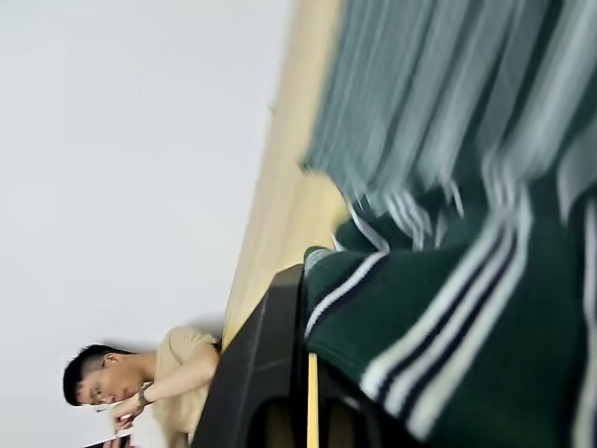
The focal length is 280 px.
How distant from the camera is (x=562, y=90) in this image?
8.7 cm

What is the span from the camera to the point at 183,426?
2.995ft

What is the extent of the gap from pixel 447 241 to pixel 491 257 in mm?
17

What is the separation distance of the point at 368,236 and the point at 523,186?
0.224 feet

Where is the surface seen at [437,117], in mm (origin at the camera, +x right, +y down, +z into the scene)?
(58, -55, 123)

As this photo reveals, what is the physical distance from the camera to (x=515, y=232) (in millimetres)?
81

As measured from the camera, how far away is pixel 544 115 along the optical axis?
0.08 m

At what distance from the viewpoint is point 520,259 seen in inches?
3.06

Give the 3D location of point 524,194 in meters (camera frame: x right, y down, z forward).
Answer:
(0.064, -0.014, 0.082)

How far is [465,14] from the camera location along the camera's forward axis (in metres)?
0.17

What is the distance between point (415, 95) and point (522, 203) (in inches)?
3.31

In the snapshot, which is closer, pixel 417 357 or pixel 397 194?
pixel 417 357

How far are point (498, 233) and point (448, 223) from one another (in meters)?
0.02

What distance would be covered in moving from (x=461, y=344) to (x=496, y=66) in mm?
100

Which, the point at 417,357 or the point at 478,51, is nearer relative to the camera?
the point at 417,357

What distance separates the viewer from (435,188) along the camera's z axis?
4.48 inches

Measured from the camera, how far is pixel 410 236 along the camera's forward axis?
11.7 cm

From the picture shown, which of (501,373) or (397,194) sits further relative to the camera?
(397,194)

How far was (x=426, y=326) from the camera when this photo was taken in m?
0.07

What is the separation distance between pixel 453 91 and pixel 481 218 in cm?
6.0

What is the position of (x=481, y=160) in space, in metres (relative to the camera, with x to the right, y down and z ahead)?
(0.061, -0.029, 0.098)
